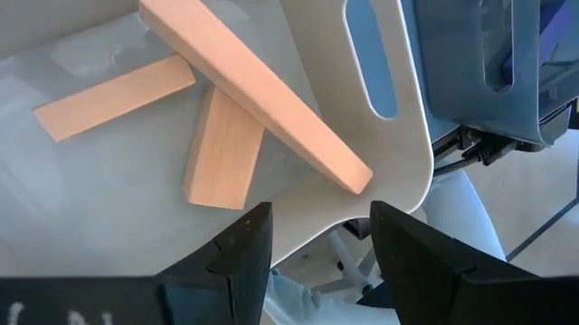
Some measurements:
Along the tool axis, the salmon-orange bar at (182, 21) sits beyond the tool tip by 0.6 inches.
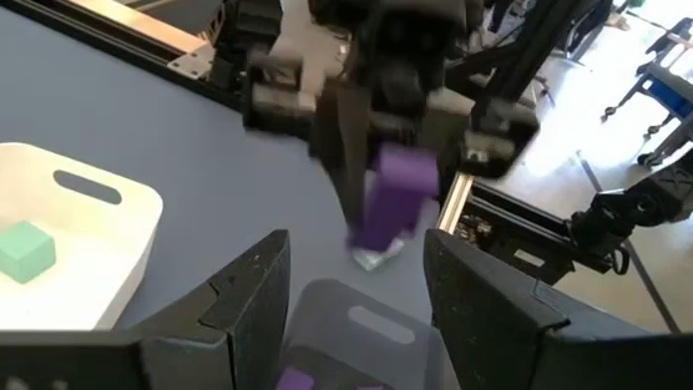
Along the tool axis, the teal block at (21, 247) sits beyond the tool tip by 6.5 inches.
